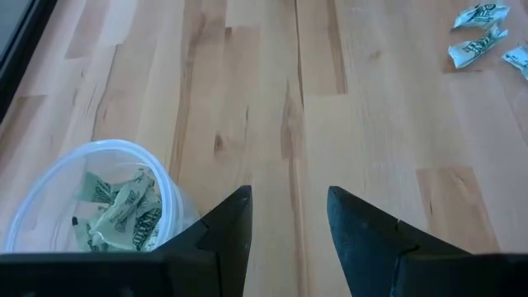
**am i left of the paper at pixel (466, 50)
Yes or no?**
yes

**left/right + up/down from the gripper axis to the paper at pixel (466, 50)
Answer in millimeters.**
173 mm to the right, 59 mm up

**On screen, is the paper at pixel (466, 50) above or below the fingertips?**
above

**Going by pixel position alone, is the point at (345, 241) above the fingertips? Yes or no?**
no

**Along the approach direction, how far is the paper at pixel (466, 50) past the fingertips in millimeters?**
163 mm

